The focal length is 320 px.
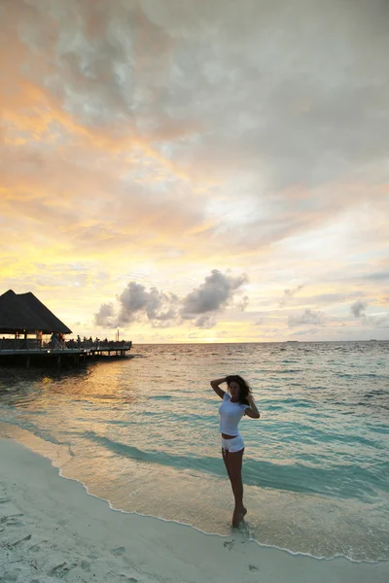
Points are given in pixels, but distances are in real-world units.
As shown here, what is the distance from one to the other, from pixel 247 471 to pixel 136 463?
8.67ft

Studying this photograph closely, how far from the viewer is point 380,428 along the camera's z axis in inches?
474

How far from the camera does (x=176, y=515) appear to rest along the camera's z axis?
5.23m

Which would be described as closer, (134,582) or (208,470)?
(134,582)

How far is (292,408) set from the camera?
15445mm

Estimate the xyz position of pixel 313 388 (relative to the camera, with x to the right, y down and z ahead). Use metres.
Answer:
(8.68, 7.05, 23.30)

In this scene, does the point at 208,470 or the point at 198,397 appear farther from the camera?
the point at 198,397

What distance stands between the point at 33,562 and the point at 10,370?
34479 mm

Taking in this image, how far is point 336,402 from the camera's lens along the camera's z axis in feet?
57.7

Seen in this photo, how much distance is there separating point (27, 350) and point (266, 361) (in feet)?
116

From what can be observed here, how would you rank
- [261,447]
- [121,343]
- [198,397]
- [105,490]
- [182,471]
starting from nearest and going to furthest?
[105,490] → [182,471] → [261,447] → [198,397] → [121,343]

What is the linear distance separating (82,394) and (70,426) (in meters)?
8.32

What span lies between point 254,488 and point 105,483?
3.03m

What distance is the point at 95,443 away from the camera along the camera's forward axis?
30.3 feet

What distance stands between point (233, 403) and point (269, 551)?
6.39ft

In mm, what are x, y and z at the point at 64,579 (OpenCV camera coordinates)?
(-1312, 2915, 3230)

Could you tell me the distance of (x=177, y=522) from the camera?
4.97 m

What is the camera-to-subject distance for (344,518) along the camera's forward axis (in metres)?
5.41

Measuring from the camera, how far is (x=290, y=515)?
5.43 metres

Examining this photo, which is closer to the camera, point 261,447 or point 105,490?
point 105,490

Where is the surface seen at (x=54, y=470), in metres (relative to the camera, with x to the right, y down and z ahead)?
(-3.00, 3.86, 6.88)

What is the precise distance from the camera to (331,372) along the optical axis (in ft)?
115

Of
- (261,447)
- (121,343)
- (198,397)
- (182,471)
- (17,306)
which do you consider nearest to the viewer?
(182,471)
